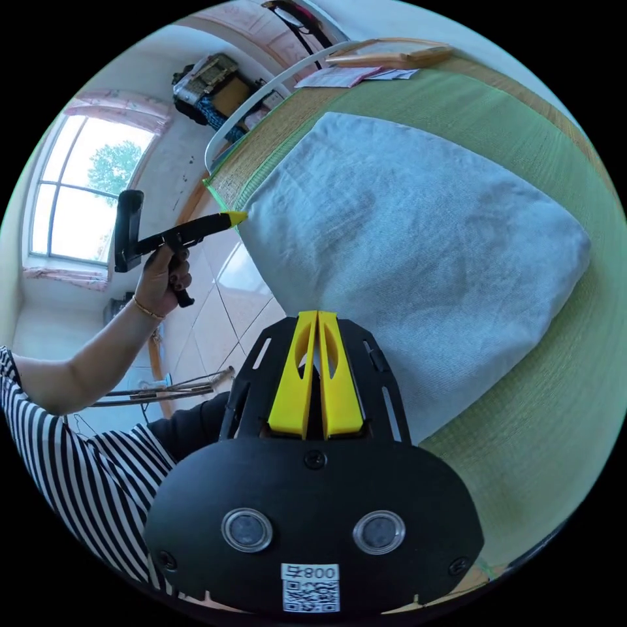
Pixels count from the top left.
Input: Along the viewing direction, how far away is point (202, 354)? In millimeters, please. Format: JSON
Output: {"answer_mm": 1765}
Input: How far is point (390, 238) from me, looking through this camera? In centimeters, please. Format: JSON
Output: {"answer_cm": 20.6}
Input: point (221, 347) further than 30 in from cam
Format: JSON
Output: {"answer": true}
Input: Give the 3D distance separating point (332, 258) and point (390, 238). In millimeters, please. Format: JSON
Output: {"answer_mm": 82}
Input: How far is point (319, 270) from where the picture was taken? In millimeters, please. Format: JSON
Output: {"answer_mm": 248}
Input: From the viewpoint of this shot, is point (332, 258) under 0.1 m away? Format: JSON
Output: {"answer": false}
